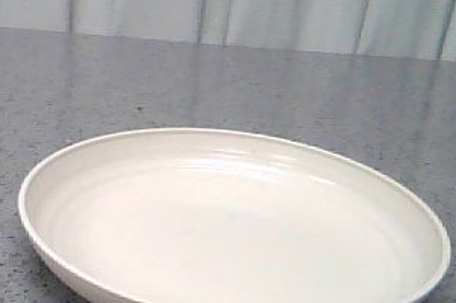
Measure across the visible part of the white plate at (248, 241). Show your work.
Physical span ≈ 18.3 cm
Endpoints: (16, 203), (445, 274)
Apparent span = sqrt((445 - 16)^2 + (274 - 203)^2) = 435 px
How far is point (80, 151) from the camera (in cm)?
39.8
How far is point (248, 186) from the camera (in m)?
0.415
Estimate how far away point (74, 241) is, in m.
0.348
